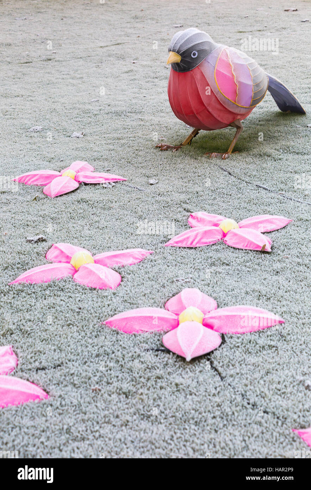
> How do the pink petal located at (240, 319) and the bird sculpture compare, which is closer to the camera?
pink petal
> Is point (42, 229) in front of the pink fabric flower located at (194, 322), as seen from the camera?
nope
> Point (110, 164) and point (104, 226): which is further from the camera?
point (110, 164)
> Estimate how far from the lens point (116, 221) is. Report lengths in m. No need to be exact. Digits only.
3.5
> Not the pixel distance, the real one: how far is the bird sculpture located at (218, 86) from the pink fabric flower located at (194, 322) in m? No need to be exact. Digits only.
2.0
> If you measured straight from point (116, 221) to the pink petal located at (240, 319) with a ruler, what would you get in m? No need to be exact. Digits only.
1.2
